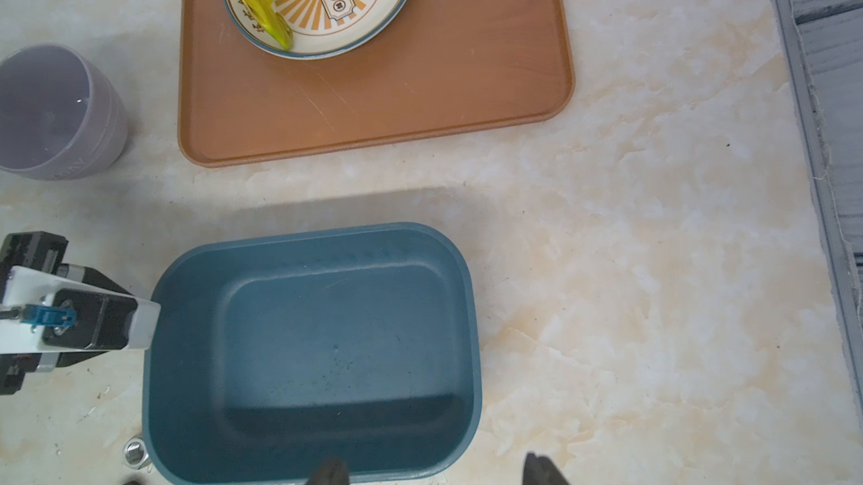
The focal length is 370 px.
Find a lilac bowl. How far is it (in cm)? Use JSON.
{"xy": [48, 115], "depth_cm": 35.5}
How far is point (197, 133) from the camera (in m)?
0.366
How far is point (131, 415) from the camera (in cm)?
33.2
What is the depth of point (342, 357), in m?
0.322
